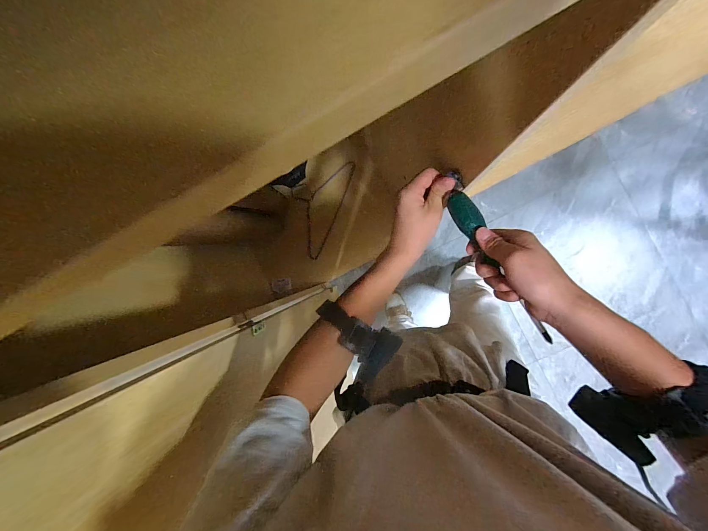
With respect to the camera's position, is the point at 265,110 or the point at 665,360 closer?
the point at 665,360

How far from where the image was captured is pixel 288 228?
1.242m

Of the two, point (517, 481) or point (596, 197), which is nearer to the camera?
point (517, 481)

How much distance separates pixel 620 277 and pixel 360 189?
1.038m

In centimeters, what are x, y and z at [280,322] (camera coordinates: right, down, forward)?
(-14.6, 11.5, 60.7)

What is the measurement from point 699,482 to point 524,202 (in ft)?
3.687

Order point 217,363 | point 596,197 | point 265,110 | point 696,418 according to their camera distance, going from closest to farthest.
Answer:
point 696,418 → point 217,363 → point 265,110 → point 596,197

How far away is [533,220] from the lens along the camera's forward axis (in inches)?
46.84

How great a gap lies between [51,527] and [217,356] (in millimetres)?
201

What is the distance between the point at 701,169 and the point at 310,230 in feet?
4.840

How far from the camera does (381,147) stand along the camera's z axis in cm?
117.0

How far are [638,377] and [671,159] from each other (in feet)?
4.498

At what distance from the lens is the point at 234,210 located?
109.5cm

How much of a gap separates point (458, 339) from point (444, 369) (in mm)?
86

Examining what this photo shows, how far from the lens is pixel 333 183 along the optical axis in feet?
3.962

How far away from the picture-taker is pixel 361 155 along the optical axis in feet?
3.873

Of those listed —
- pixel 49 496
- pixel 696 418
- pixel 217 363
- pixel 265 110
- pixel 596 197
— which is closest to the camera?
pixel 49 496

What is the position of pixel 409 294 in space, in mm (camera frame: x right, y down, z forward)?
(232, 123, 1274)

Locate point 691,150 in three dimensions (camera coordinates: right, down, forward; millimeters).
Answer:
(1237, -423, 1115)

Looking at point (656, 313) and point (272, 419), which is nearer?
point (272, 419)

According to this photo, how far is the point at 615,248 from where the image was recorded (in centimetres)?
115.2

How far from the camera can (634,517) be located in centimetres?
19.6

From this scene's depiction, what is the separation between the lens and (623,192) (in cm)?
113.9
